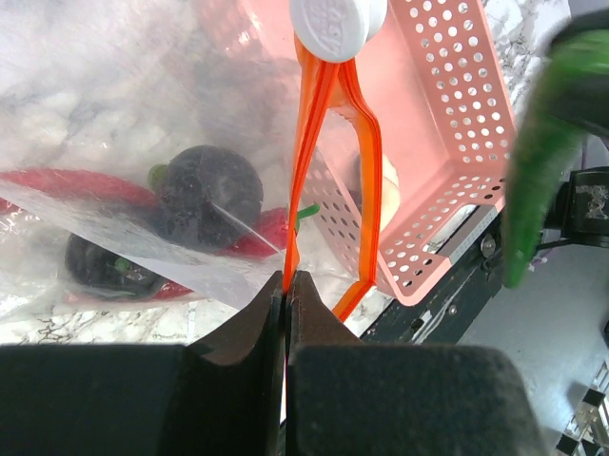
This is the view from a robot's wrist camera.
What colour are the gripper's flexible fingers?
The gripper's flexible fingers are orange.
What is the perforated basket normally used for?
Holding or carrying items
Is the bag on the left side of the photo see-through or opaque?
The bag is see-through.
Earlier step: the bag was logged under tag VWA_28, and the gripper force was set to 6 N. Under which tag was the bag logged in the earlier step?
VWA_28
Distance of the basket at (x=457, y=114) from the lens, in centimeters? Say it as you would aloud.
Thirty-nine centimetres.
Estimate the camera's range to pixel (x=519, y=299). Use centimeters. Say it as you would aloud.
Fifty-four centimetres.
